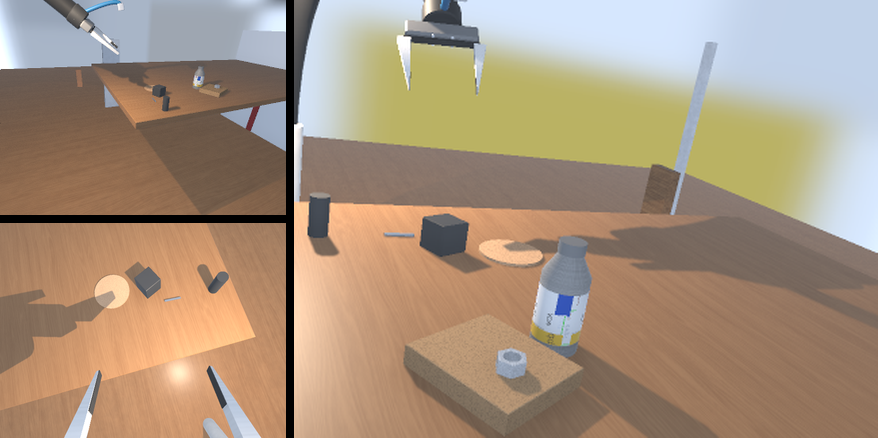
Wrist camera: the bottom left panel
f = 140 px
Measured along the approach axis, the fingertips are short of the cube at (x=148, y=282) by 248 mm.
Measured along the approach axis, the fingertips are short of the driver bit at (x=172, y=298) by 247 mm.
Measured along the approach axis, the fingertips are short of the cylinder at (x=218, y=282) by 221 mm.
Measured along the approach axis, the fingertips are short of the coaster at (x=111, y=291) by 285 mm.
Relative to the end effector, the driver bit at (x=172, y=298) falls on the right.
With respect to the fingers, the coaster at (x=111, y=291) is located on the left.
